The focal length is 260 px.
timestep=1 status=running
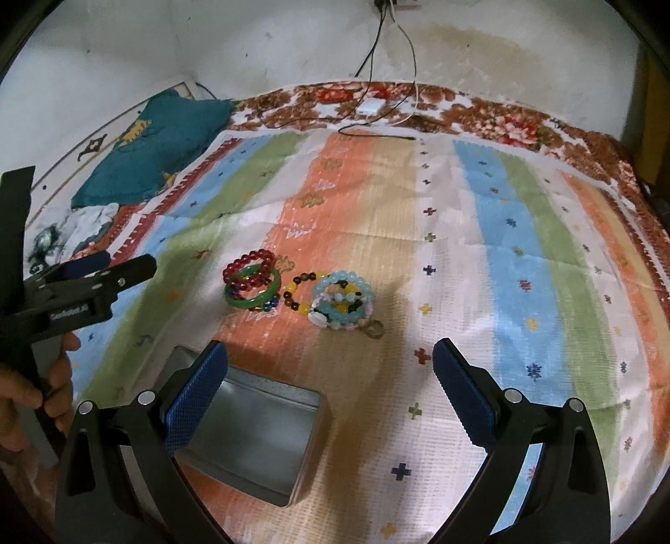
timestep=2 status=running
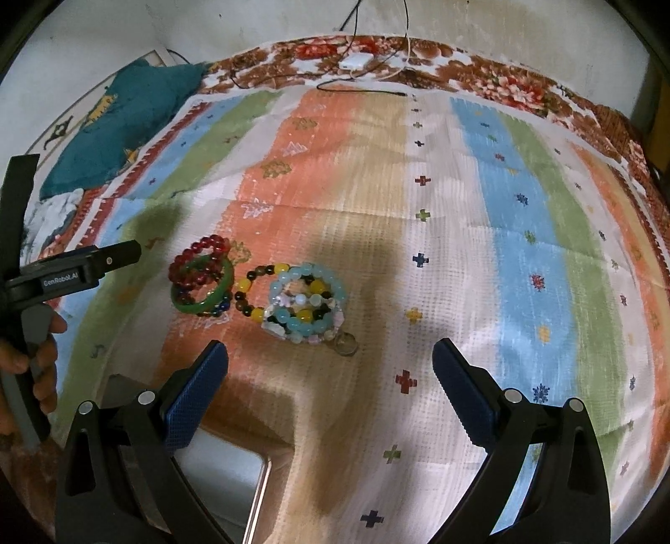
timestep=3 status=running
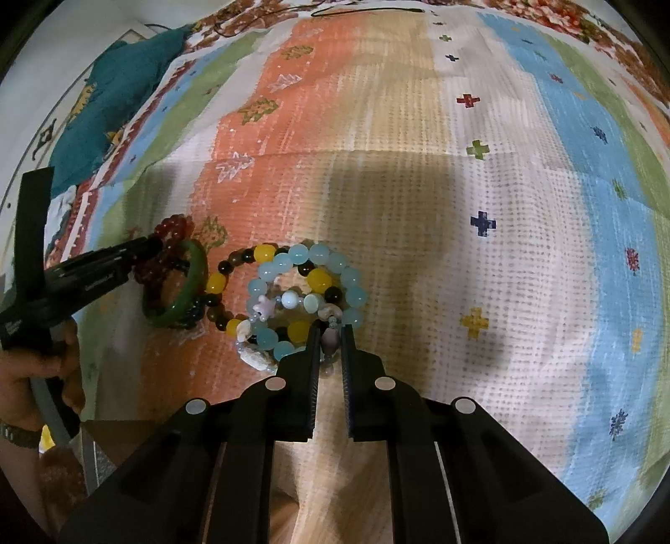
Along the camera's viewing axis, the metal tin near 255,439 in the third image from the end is 7.7 inches out.
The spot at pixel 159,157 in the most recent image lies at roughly 9.4 inches from the camera.
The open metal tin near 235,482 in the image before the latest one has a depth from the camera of 3.9 inches.
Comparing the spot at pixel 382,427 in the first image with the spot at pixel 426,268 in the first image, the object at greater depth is the spot at pixel 426,268 in the first image.
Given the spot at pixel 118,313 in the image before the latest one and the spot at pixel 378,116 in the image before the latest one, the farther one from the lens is the spot at pixel 378,116 in the image before the latest one.
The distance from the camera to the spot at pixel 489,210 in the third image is 5.1 inches.
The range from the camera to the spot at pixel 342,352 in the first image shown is 9.9 inches.
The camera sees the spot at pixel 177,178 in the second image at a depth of 14.0 inches.
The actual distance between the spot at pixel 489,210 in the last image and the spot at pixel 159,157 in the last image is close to 13.5 inches.
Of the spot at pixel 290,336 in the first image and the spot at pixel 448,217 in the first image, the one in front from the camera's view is the spot at pixel 290,336 in the first image.
